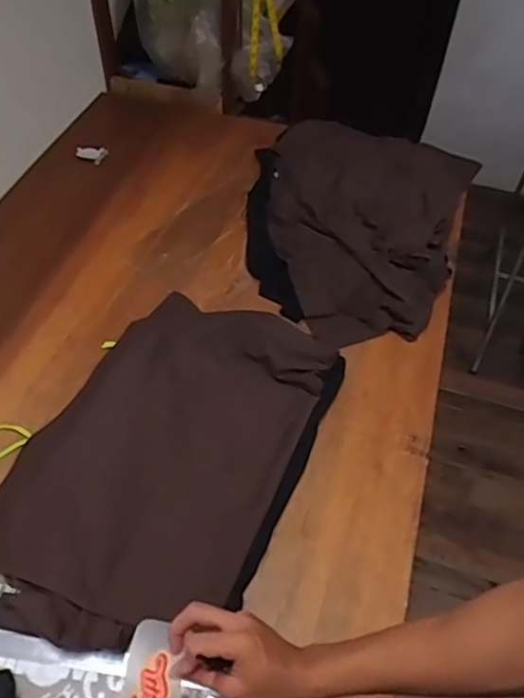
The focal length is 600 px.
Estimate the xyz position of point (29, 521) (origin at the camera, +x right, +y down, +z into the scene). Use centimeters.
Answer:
(-30.3, 22.5, 76.1)

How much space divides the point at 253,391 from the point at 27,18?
1.079 metres

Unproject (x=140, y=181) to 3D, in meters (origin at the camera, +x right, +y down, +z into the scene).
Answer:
(-0.251, -0.345, 1.229)

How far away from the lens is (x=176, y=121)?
4.381 ft

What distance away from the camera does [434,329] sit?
3.489 ft

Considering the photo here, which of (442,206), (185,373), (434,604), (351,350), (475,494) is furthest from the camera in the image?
(475,494)

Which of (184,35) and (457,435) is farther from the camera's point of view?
(457,435)

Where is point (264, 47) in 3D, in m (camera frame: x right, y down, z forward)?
(0.005, -0.682, 1.374)

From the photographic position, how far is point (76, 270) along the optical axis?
1.069 metres

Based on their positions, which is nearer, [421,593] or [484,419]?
[421,593]

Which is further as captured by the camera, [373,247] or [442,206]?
[442,206]

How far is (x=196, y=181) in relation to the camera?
123.8 centimetres

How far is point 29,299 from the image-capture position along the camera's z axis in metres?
1.021

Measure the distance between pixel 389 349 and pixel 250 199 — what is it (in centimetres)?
42.3

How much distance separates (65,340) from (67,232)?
26.9 centimetres

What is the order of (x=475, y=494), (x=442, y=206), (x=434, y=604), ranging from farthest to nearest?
1. (x=475, y=494)
2. (x=434, y=604)
3. (x=442, y=206)

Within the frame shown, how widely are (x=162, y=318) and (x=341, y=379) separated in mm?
308

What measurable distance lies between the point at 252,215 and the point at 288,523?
0.623m

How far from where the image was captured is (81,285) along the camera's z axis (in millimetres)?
1050

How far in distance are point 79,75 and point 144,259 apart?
69.6cm

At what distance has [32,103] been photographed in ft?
5.055

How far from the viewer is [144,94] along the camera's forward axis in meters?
1.443

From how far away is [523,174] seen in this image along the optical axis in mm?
2618
